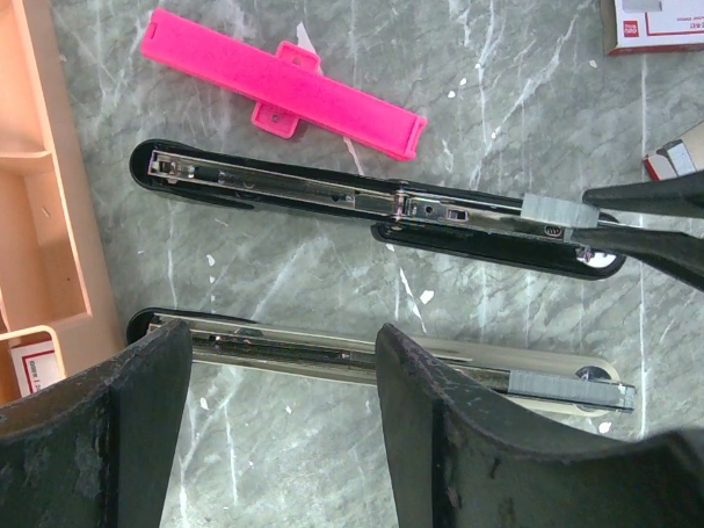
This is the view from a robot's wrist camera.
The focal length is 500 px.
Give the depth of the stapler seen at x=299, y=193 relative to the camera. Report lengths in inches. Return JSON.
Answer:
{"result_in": 10.4}
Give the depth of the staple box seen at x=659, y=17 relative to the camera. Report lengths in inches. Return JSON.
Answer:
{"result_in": 12.6}
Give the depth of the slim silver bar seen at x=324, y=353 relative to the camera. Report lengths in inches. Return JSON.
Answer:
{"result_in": 10.6}
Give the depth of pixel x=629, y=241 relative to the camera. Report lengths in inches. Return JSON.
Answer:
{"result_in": 8.8}
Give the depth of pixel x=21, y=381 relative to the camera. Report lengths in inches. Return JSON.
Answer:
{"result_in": 9.7}
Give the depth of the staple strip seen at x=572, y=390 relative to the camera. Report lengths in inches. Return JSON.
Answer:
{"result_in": 11.4}
